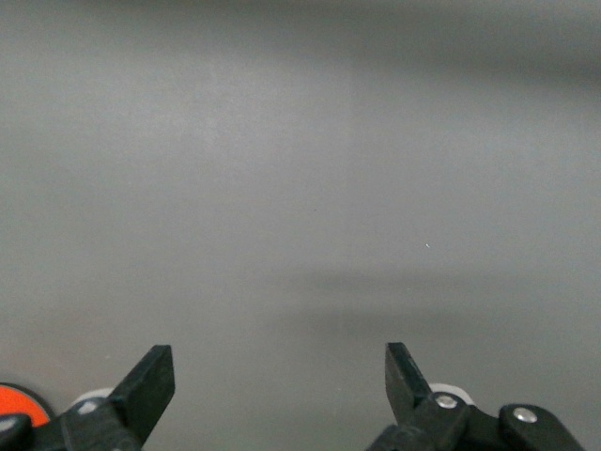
Question: Let me know the depth of the spot at 504,14. Reply in plain English.
Answer: The distance from the camera to the spot at 504,14 is 548 mm.

Question: What depth does the camera see the spot at 212,93 at? Reply in plain English.
Answer: By my estimate, the spot at 212,93 is 541 mm from the camera.

Question: How far apart, point to point, are the spot at 504,14 and the spot at 212,93? Reply in plain English.
Answer: The vector from the spot at 504,14 to the spot at 212,93 has a length of 459 mm.

Question: Give the depth of the spot at 586,333 relative to the camera. Reply in plain English.
Answer: The distance from the camera to the spot at 586,333 is 624 mm.

Question: Estimate how far from the lens the spot at 242,85 is. Reply in plain English.
Answer: From the lens, the spot at 242,85 is about 542 mm away.

Question: Tell me how far into the scene the spot at 577,208 sits, measured from the camera. Reply in plain English.
Answer: By my estimate, the spot at 577,208 is 595 mm from the camera.

